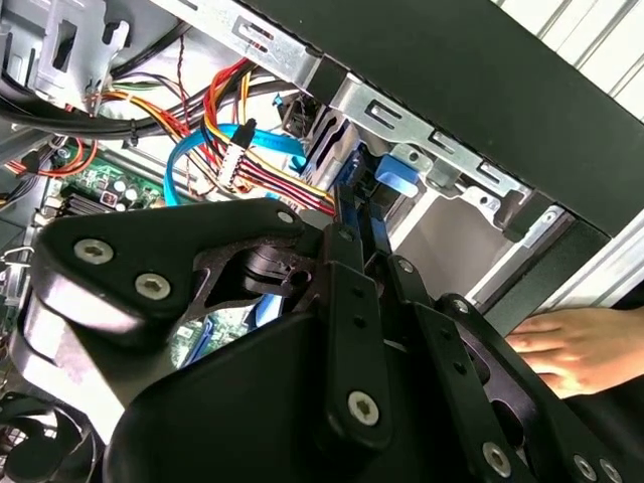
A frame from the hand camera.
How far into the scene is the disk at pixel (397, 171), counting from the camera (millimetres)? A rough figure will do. Approx. 148 mm.
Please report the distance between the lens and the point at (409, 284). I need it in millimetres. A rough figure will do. Approx. 120 mm.
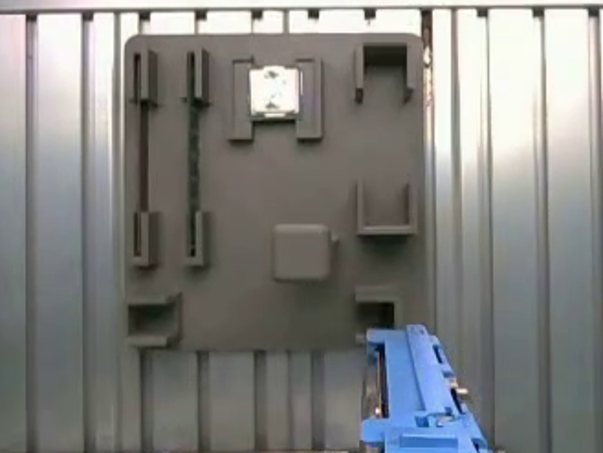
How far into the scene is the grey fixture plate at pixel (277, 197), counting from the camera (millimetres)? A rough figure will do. Approx. 505 mm.
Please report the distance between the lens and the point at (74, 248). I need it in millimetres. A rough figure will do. Approx. 527 mm.
